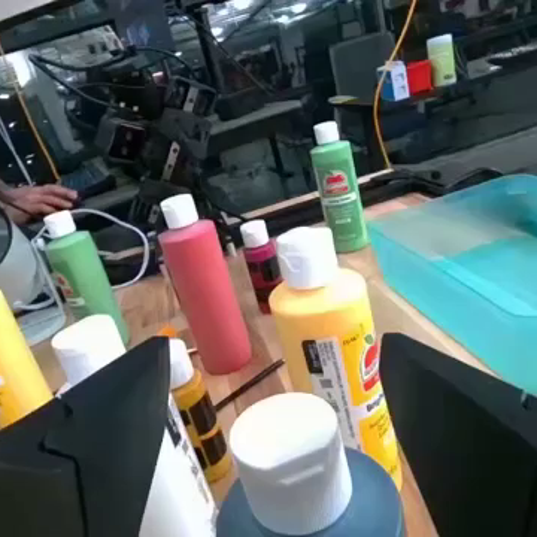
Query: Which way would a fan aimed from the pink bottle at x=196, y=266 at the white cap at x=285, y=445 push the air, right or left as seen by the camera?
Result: right
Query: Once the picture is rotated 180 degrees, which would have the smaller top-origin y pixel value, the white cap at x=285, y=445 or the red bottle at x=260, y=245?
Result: the white cap
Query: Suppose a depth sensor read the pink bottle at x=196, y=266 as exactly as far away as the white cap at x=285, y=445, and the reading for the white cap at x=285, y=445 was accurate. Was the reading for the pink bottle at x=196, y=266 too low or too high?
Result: too low
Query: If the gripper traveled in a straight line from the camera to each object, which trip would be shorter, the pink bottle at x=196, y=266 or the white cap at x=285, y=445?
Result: the white cap
